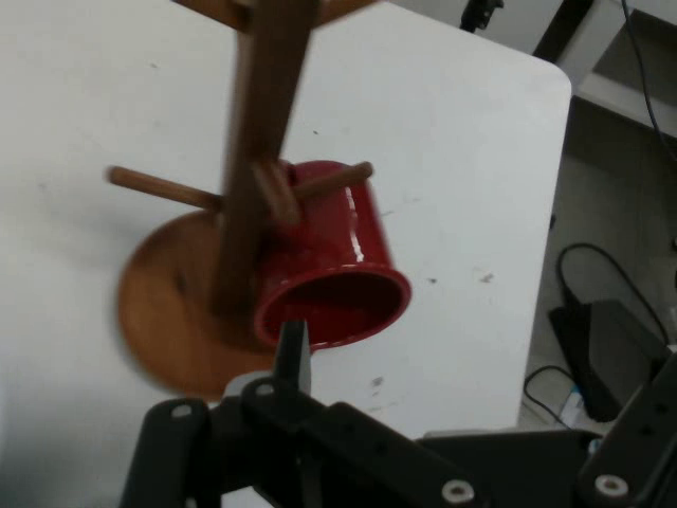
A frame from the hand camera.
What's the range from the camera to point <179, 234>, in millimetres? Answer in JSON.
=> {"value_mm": 467}
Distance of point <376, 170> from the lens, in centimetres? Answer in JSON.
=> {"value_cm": 55.9}
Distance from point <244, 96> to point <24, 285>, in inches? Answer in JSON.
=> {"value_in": 10.9}
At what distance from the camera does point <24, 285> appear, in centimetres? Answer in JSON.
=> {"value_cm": 44.7}
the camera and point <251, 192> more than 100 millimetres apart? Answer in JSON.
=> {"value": true}
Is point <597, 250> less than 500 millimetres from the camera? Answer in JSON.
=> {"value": false}
